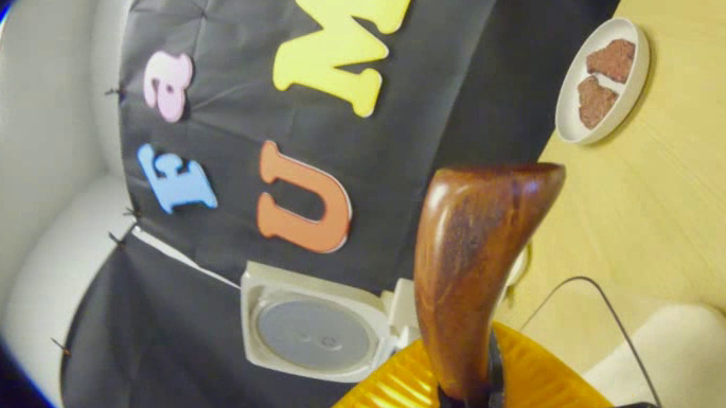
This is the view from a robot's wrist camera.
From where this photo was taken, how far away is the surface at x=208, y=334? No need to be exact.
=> 108 cm
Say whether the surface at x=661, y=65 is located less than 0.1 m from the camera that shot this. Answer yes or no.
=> no
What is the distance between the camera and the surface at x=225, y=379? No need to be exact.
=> 97 cm
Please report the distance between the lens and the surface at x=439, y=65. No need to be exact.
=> 64 cm
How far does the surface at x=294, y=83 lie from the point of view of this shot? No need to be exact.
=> 79 cm
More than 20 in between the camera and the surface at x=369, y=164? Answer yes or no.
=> yes
